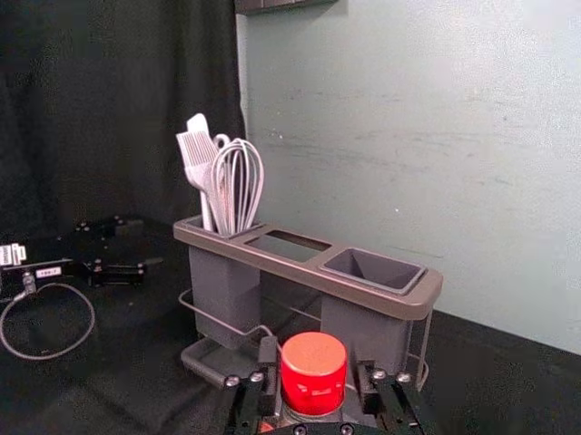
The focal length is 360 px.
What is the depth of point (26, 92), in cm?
66.3
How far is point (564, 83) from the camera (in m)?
0.57
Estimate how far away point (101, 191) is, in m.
0.81
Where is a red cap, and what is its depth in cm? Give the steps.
Location: (313, 367)
Opposite edges: (314, 332), (314, 415)
Apparent span = 415 - 332 = 83 px
True span ≈ 3.4 cm
Depth = focal length × true span / apparent span = 360 × 3.4 / 83 = 14.7 cm
